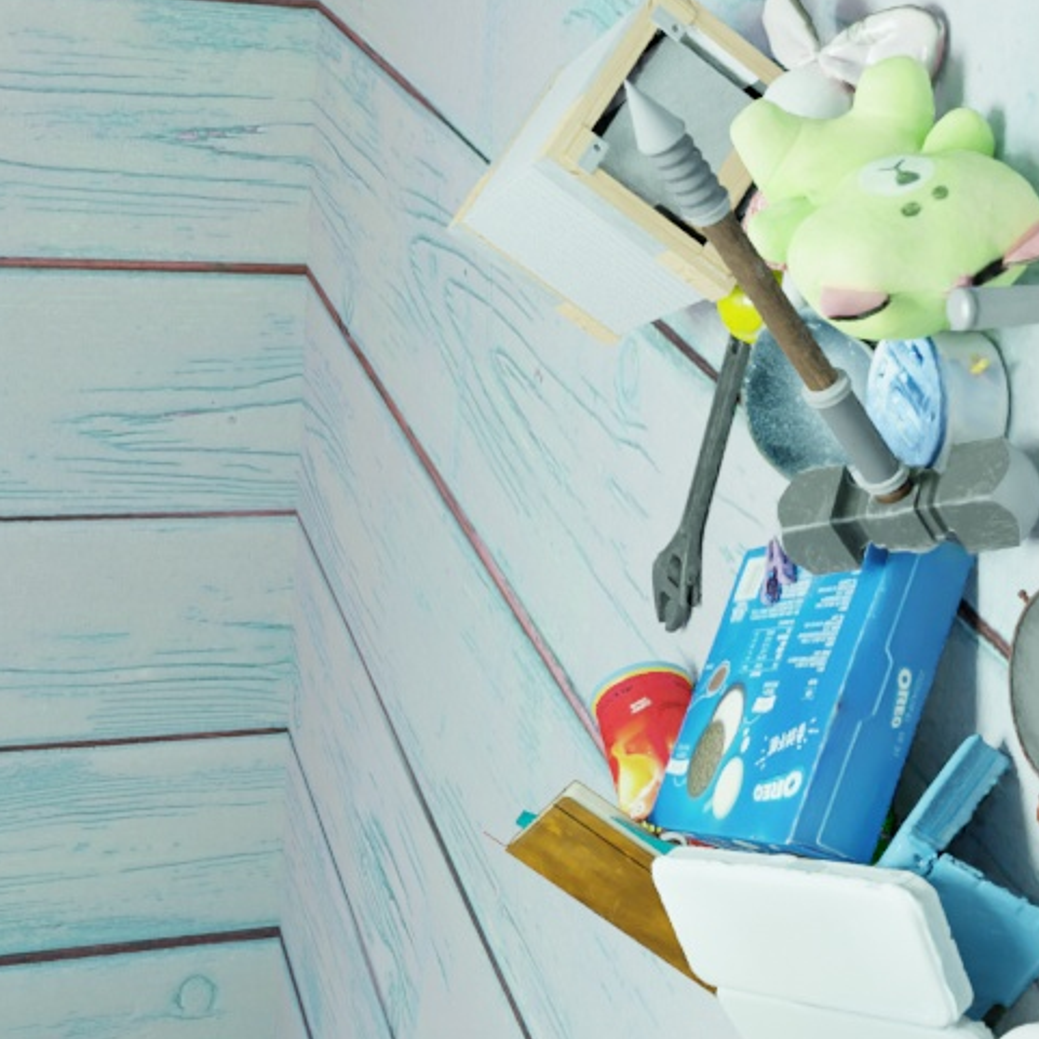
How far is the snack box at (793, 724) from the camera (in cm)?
119.7
